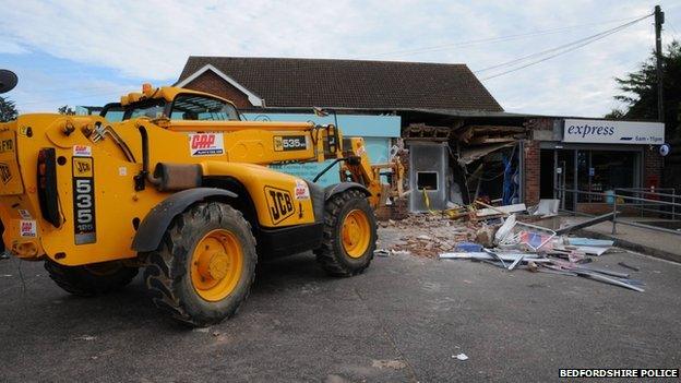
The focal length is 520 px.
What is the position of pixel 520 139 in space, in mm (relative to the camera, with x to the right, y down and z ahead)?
(5413, -1579, 15758)

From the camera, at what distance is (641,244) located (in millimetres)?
9953

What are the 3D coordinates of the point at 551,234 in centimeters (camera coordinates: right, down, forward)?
(420, 85, 1038)

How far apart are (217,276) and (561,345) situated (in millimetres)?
3169

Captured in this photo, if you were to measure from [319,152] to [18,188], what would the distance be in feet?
13.6

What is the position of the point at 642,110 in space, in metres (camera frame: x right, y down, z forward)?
(16.30, -4.36, 28.23)

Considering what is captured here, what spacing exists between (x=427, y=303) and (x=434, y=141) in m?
10.1

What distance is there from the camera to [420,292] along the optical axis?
6.35m

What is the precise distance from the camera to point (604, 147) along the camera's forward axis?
16.8m

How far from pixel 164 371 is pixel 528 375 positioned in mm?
2724

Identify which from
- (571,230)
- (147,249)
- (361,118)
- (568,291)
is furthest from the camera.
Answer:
(361,118)

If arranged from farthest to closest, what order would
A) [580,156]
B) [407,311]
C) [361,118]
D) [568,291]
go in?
[580,156] > [361,118] > [568,291] > [407,311]

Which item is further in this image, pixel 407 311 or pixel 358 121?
pixel 358 121

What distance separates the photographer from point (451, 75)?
31812mm

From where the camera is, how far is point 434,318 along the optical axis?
530 cm

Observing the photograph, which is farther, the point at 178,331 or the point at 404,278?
the point at 404,278

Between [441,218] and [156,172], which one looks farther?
[441,218]

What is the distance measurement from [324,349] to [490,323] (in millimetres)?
1792

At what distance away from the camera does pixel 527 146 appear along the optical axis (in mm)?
15648

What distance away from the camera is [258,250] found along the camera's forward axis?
591 cm

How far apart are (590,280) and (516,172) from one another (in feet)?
29.5

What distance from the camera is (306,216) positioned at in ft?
20.4

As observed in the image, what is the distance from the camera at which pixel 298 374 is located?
3865mm
